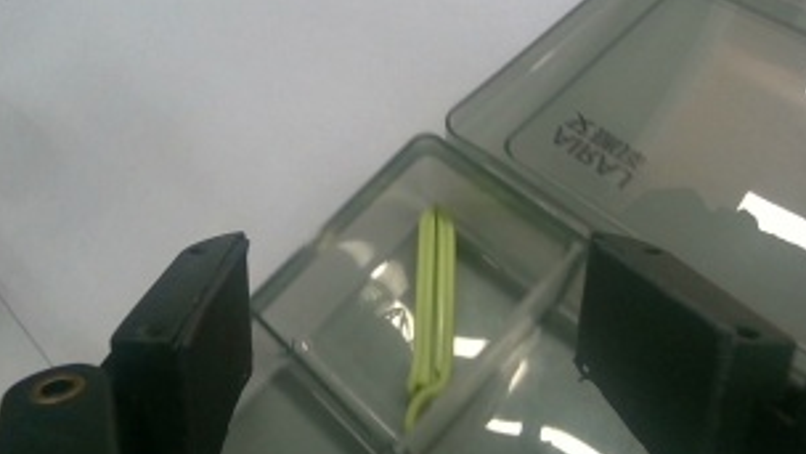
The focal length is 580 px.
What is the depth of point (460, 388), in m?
0.154
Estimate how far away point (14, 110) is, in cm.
23.2
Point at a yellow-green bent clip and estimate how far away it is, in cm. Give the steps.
Location: (433, 317)
Edge pixels: (427, 406), (441, 212)
Size in pixels = √((441 − 427)² + (406 − 212)²) = 195 px
True size ≈ 5.8 cm
Depth = focal length × true size ÷ size in pixels = 580 × 5.8 ÷ 195 = 17.3 cm
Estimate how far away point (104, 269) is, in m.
0.196
